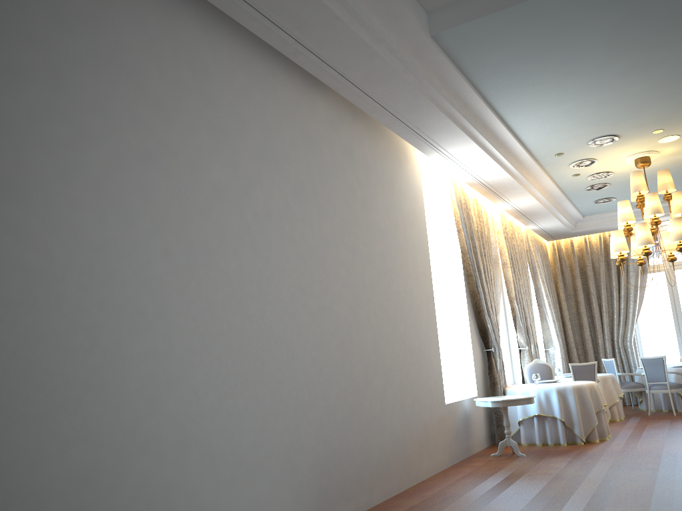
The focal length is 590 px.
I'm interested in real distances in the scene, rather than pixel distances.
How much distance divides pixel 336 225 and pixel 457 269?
3870mm

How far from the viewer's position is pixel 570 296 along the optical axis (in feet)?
47.9

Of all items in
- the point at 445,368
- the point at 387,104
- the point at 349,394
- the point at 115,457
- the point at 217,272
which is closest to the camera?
the point at 115,457

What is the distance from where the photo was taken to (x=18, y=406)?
2.88m

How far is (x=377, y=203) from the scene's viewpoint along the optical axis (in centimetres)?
689

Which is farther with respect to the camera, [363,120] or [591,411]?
[591,411]

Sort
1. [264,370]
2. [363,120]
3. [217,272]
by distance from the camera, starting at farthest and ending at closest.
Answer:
[363,120], [264,370], [217,272]

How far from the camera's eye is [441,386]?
7.68 m

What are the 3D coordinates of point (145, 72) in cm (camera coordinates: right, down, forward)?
(-132, -124, 398)

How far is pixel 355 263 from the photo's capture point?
20.2 feet

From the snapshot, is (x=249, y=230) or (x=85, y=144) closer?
(x=85, y=144)

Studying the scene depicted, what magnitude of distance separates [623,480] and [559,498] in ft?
3.20

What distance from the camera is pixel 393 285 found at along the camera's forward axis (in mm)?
6898

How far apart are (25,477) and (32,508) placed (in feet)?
0.50

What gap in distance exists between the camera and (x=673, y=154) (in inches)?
376

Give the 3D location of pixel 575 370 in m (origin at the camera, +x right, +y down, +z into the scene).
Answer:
(4.12, 2.03, 10.36)

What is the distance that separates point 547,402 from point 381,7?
20.5ft

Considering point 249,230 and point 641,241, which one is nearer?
point 249,230

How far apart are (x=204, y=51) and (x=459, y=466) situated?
5.77 m

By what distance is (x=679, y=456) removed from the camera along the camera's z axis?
7.03 meters

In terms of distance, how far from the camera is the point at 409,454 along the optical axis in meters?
6.54

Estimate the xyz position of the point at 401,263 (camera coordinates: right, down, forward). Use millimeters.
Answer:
(735, 93, 7200)

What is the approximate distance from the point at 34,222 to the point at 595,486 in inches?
216
